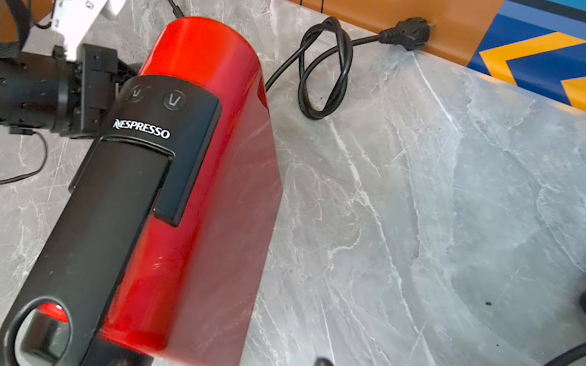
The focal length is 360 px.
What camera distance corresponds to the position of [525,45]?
0.451 m

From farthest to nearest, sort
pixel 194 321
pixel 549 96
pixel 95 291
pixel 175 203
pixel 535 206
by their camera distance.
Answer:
pixel 549 96 > pixel 535 206 > pixel 194 321 > pixel 175 203 > pixel 95 291

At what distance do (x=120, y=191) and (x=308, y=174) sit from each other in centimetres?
26.8

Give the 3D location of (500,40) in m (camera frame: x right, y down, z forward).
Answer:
(0.226, -0.151, 0.458)

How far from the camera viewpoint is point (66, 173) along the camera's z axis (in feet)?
1.261

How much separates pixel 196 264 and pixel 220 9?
448 millimetres

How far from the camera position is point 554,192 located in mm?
402

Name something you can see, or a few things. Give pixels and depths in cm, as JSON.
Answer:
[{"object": "red machine", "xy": [196, 205], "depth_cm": 17.1}]

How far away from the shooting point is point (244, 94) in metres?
0.207

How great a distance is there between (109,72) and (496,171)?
381mm

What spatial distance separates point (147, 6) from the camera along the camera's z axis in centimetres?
52.0

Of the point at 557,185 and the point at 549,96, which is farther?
the point at 549,96

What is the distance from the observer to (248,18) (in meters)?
0.508

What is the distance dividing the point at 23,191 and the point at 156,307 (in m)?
0.348

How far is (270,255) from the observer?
355 mm

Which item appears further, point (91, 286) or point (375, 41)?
point (375, 41)

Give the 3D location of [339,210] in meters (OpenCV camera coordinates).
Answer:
(0.042, 0.026, 0.380)

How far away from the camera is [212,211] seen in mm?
183
